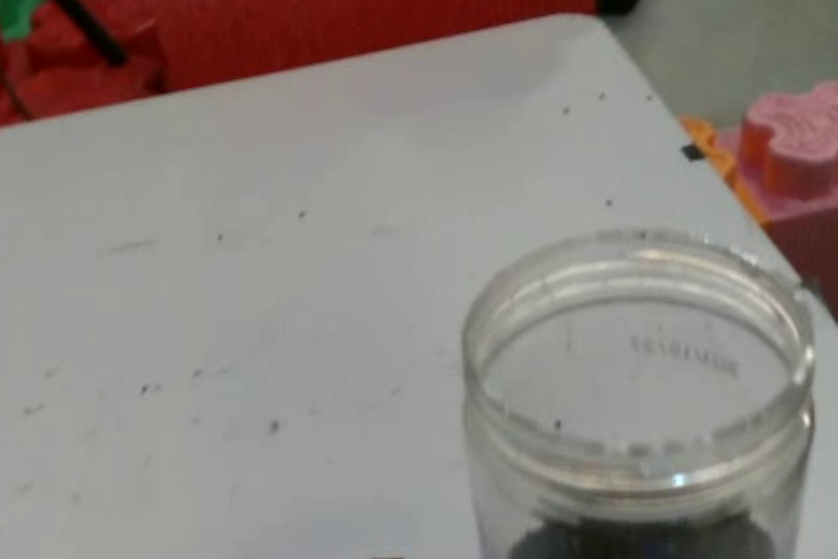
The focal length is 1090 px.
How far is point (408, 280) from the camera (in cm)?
52.3
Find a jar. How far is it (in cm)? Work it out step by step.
Position in the image: (640, 509)
Edge pixels: (472, 501), (800, 494)
Size in pixels = sqrt((800 - 472)**2 + (501 - 494)**2) = 328 px
Real size ~ 5.9 cm
Distance from the camera = focal length * real size / size in pixels = 1090 * 5.9 / 328 = 19.6 cm
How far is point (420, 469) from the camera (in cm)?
42.9
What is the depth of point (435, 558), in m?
0.395
